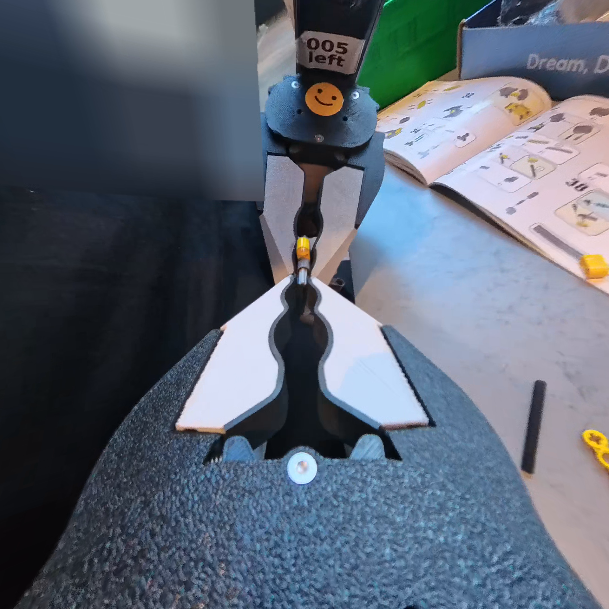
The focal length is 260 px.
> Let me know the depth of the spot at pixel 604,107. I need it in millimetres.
roughly 199 mm
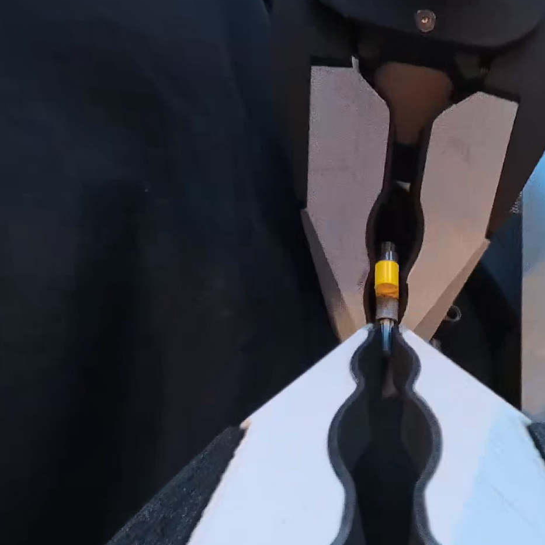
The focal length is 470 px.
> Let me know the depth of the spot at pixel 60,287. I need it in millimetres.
roughly 134 mm
